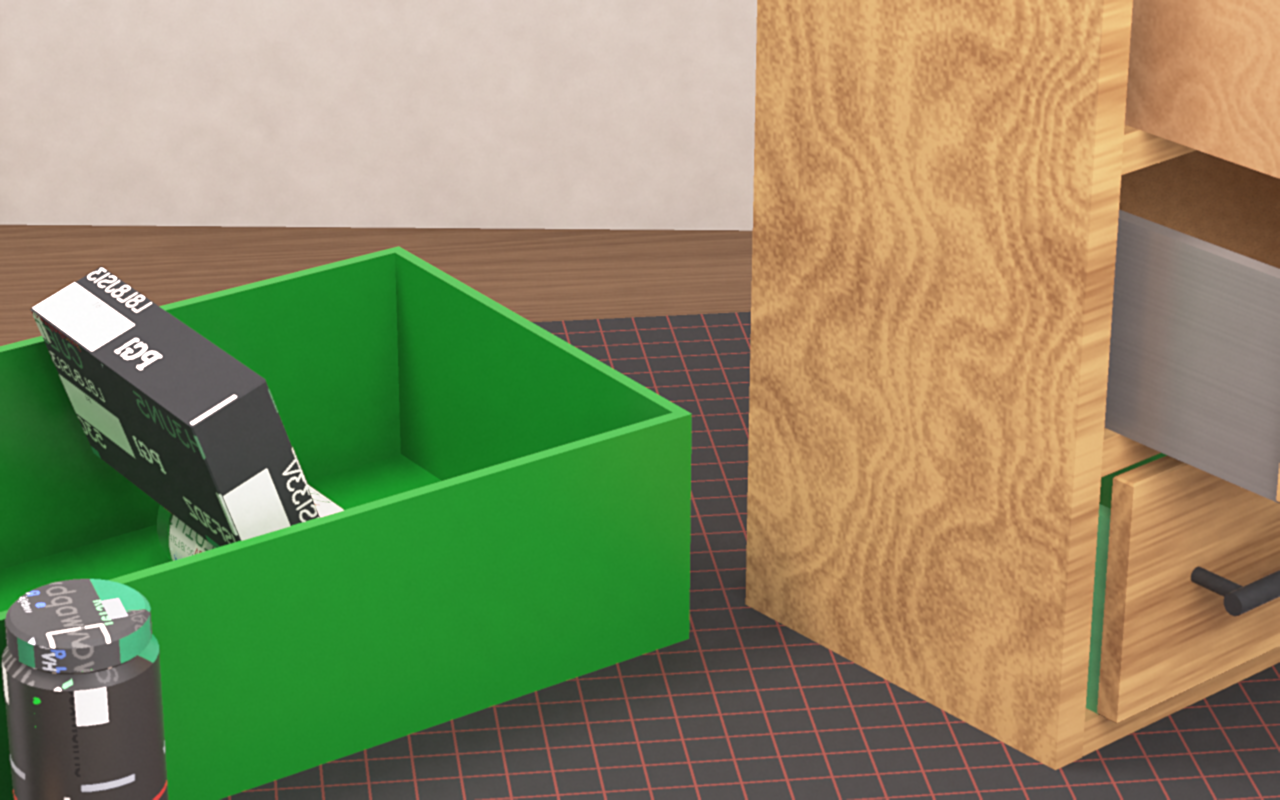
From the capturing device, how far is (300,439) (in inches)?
69.95

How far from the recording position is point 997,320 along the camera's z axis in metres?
1.475

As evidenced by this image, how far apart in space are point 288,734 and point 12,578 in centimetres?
24.3

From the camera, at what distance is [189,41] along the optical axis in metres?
3.805

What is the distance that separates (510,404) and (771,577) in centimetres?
16.8

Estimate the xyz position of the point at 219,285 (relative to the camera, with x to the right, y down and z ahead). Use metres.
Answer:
(-0.466, -0.127, 3.734)

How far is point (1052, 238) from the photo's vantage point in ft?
4.707

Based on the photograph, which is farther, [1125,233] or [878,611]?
[878,611]

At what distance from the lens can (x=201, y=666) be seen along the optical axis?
57.77 inches

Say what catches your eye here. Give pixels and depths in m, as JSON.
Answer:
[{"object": "jar", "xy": [84, 694], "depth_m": 1.352}]

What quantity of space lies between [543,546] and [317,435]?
0.260 metres

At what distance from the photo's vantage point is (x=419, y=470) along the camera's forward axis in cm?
180.1

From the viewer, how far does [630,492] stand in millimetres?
1581

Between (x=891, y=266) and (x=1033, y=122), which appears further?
(x=891, y=266)

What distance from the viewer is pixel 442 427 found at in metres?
1.775

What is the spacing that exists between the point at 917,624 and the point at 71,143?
2448 millimetres

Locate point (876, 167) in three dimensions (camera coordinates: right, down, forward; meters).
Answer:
(0.106, -0.104, 1.509)

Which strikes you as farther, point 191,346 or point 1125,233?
point 191,346
